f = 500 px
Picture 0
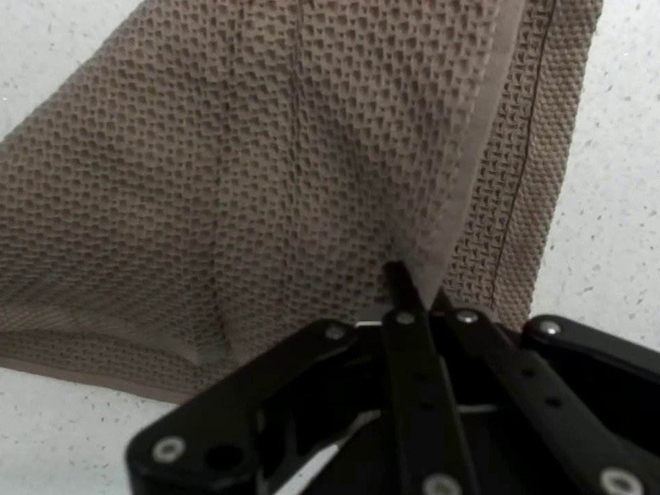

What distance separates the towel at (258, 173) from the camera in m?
0.175 m

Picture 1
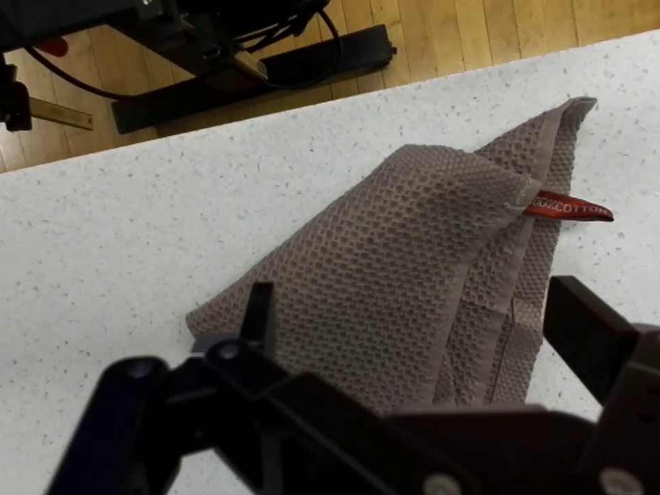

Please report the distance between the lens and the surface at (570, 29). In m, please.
1.056 m

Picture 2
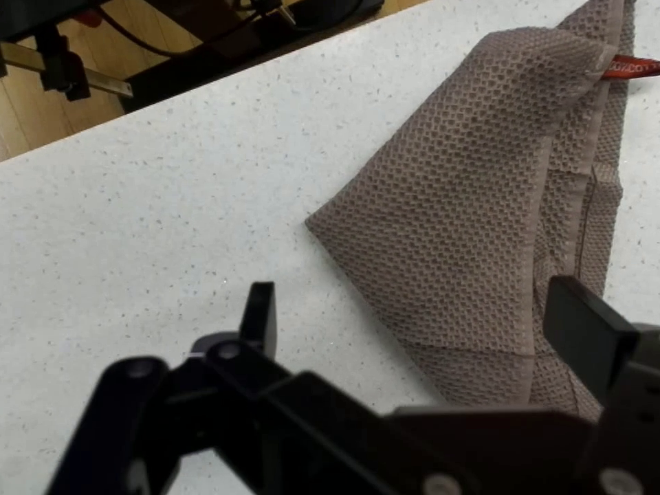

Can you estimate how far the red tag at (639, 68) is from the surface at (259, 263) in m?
0.265 m

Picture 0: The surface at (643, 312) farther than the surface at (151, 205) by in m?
0.057 m

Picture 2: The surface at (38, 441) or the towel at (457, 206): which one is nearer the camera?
the towel at (457, 206)

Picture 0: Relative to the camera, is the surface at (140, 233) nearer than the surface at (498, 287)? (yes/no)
yes

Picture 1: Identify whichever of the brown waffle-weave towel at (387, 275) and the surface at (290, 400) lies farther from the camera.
the brown waffle-weave towel at (387, 275)

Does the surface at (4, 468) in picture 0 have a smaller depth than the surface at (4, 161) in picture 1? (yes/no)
yes

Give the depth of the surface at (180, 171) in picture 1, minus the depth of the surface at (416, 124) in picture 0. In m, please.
0.140 m

